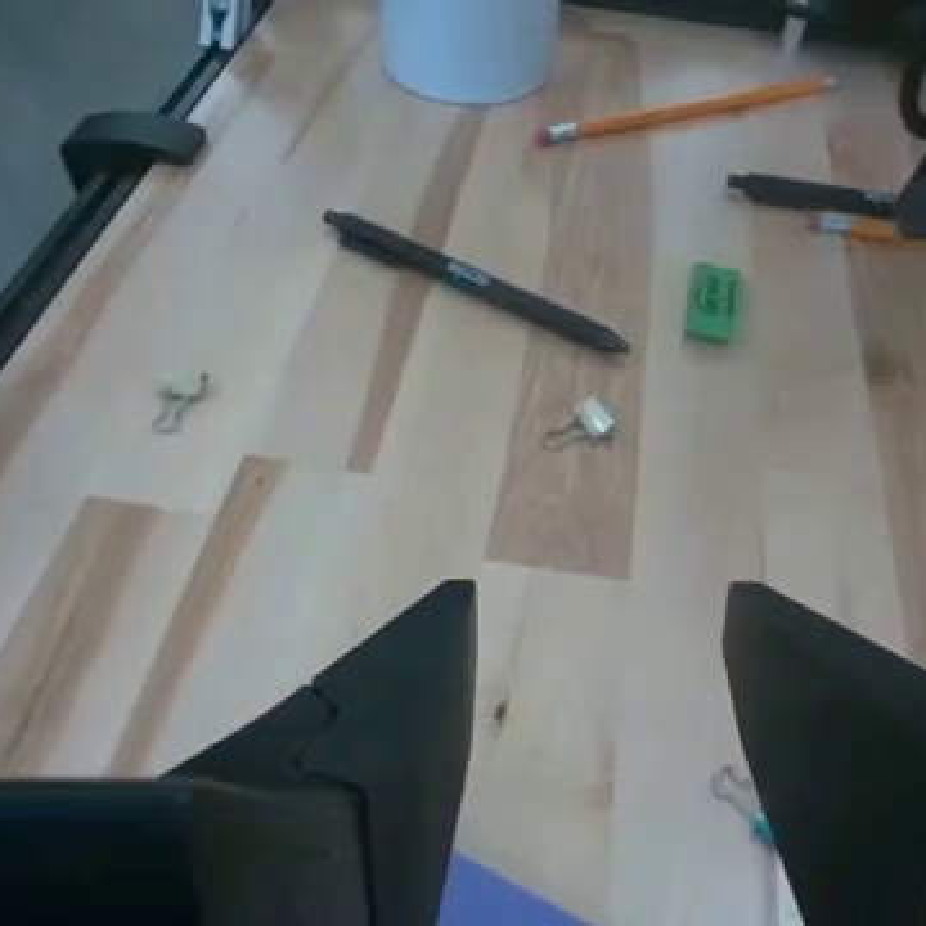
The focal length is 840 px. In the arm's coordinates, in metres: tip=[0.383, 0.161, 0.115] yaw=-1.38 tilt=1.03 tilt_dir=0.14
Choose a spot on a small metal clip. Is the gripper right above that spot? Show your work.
Small metal clip: at (592, 420)
Where the gripper would land: (524, 861)
Error right in the image ≈ 0.023 m
Error up in the image ≈ 0.146 m
Image right, in the arm's axes = (cos(yaw), sin(yaw)) = (cos(-1.38), sin(-1.38)) = (0.190, -0.982)
Image up, in the arm's axes = (-sin(yaw), cos(yaw)) = (0.982, 0.190)
Move = error right × image right + error up × image up = 0.023 × (0.190, -0.982) + 0.146 × (0.982, 0.190) = (0.148, 0.005) m
New position = tip + move = (0.383, 0.161) + (0.148, 0.005) = (0.531, 0.166) m
Length of the move = √(0.148² + 0.005²) = 0.148 m
Lined up (within 0.02 m)? 0.148 ≥ 0.02, so no
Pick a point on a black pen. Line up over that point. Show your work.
Black pen: at (376, 243)
Where the gripper would land: (524, 861)
Error right in the image ≈ -0.064 m
Error up in the image ≈ 0.237 m
Image right, in the arm's axes = (cos(yaw), sin(yaw)) = (cos(-1.38), sin(-1.38)) = (0.190, -0.982)
Image up, in the arm's axes = (-sin(yaw), cos(yaw)) = (0.982, 0.190)
Move = error right × image right + error up × image up = -0.064 × (0.190, -0.982) + 0.237 × (0.982, 0.190) = (0.221, 0.108) m
New position = tip + move = (0.383, 0.161) + (0.221, 0.108) = (0.604, 0.269) m
Length of the move = √(0.221² + 0.108²) = 0.246 m
Lined up before the move (within 0.02 m)? 0.246 ≥ 0.02, so no
